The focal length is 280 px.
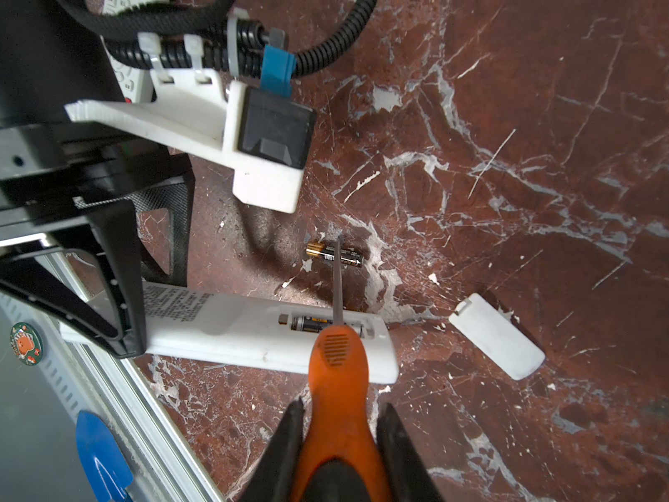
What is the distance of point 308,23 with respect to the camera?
201mm

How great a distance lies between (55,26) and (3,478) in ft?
1.971

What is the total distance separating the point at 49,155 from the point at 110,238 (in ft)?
0.102

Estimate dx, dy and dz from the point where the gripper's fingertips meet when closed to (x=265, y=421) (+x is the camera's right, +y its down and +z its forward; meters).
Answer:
(-0.062, 0.092, 0.161)

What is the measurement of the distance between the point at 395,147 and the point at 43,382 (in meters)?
0.472

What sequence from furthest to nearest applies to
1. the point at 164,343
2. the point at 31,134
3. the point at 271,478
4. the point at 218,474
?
the point at 218,474 > the point at 164,343 > the point at 31,134 > the point at 271,478

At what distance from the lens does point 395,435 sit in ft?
0.243

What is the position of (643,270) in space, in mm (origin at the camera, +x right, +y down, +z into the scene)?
(178, 11, 162)

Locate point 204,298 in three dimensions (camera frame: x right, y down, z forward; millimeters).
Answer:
(-80, 28, 175)

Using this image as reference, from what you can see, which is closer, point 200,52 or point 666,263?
point 200,52

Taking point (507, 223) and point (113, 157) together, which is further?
point (507, 223)

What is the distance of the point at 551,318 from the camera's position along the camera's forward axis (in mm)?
178

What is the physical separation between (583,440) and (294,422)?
212 mm

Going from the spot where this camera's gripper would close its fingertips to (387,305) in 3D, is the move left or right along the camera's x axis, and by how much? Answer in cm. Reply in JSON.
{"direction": "right", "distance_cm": 3.9}

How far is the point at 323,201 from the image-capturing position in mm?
213

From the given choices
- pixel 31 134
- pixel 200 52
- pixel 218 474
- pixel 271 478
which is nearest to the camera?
pixel 271 478

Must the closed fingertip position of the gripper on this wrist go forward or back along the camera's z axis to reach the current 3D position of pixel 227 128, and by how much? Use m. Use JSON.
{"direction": "forward", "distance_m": 0.022}

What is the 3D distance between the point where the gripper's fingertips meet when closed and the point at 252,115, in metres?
0.110

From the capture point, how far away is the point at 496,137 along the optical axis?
0.175 meters

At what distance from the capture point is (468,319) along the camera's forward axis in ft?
0.605

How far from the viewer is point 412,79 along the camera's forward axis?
185 millimetres

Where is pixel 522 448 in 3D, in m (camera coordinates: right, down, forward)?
(0.129, 0.128, 0.193)

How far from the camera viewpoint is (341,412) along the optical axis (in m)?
0.076

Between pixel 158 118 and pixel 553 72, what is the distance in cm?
20.8

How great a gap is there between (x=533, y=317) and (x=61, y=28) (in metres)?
0.272

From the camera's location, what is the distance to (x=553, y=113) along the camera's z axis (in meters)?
0.165
